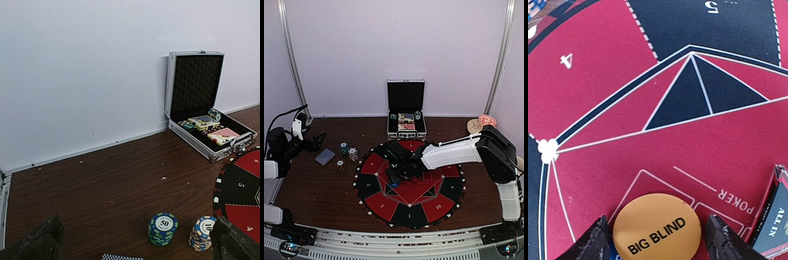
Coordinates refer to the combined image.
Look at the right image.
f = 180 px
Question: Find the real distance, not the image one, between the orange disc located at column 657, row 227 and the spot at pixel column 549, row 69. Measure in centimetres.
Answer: 12.3 cm

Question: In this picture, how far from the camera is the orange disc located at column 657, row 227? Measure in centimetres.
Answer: 8.7 cm

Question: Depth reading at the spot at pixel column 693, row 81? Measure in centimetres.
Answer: 10.6 cm

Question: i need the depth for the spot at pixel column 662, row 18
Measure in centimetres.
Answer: 11.4 cm

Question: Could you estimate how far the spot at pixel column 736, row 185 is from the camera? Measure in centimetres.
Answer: 9.7 cm

